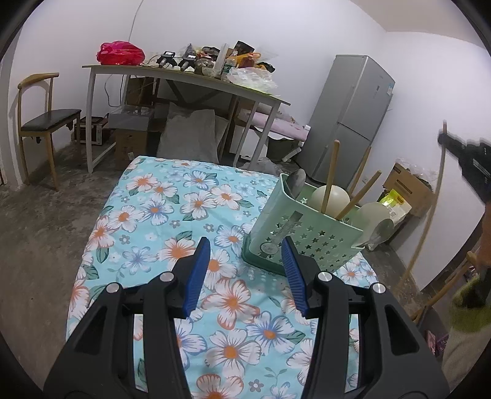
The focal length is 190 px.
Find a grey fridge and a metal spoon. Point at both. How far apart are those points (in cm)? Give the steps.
Grey fridge: at (353, 117), depth ≈ 168.5 cm
Metal spoon: at (296, 183), depth ≈ 22.2 cm
Offset across the image ≈ 137.7 cm
Depth offset = 168.5 − 22.2 = 146.3 cm
Total distance = √(offset across the image² + depth offset²) = √(137.7² + 146.3²) = 200.9 cm
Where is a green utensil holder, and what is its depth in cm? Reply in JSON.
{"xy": [304, 233], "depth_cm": 24.0}
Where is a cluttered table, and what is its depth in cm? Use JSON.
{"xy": [184, 74], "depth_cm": 74.3}
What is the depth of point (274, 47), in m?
1.679
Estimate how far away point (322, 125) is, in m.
2.006
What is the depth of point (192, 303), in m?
0.071
